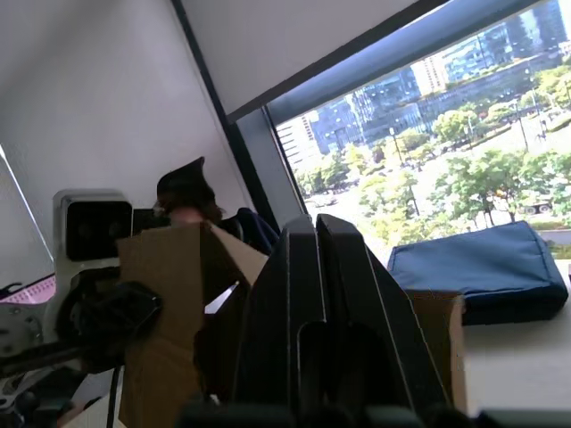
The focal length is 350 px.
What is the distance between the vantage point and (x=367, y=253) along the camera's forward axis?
0.074 m

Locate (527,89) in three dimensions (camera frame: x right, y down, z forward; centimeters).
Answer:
(63.9, -33.8, 91.0)

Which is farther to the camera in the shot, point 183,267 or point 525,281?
point 525,281

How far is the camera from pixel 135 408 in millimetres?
177

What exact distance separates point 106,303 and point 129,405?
0.178 ft

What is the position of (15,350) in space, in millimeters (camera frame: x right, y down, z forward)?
(-183, 90, 234)

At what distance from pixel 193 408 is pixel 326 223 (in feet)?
0.158

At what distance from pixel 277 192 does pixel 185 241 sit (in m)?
1.014

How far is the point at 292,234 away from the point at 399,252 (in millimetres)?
595

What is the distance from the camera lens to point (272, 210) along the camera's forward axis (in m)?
1.126

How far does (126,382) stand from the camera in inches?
7.25

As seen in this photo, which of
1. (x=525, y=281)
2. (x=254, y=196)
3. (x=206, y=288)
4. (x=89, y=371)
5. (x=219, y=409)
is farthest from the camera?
(x=254, y=196)

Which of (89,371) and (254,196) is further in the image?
(254,196)

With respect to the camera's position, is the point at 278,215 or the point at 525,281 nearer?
the point at 525,281

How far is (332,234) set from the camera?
0.078m

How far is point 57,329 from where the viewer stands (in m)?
0.214

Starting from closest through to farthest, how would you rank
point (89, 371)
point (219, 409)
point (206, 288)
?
point (219, 409) < point (206, 288) < point (89, 371)

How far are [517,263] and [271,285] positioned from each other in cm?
50.7

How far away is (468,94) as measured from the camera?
97.2 centimetres

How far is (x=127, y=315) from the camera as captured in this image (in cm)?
17.7

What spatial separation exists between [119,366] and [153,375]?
0.062 meters

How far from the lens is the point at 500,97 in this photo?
94.6 centimetres

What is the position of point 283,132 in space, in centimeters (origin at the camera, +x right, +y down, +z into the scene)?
(-1.0, -28.4, 117.9)
